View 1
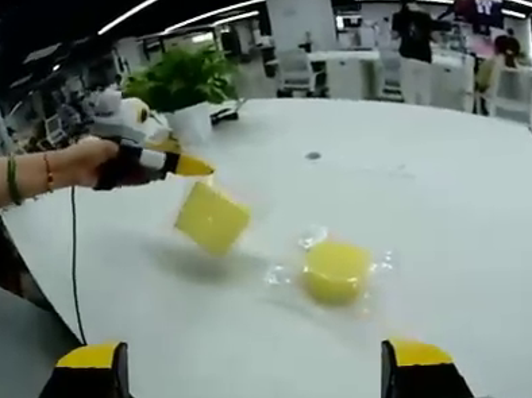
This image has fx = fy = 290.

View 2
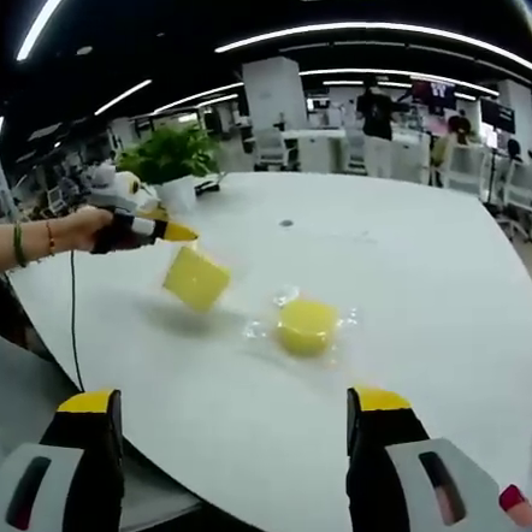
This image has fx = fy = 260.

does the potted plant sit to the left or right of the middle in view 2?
left

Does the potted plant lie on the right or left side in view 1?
left

